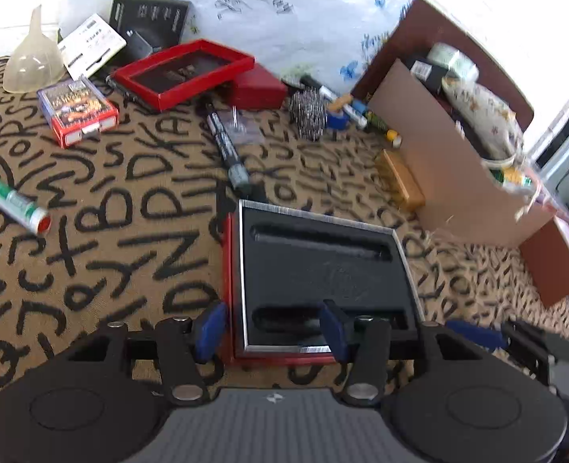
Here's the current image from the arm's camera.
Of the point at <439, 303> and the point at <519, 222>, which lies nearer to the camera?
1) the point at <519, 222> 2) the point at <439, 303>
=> 2) the point at <439, 303>
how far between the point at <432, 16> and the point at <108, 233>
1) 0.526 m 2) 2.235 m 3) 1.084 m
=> 1) 0.526 m
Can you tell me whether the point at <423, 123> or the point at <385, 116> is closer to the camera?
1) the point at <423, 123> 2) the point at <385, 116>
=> 1) the point at <423, 123>
